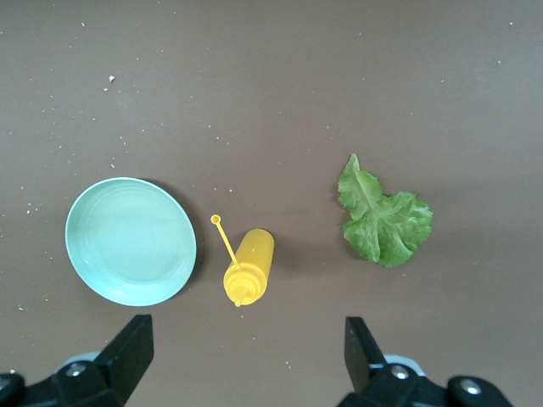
After a vertical cut through the gripper's center, which piece, right or left, should I keep to hold on to the green lettuce leaf?

Right.

If this photo were mirrored by mistake, on which side of the green lettuce leaf would the yellow squeeze bottle at 248,271 appear, left or right?

Right.

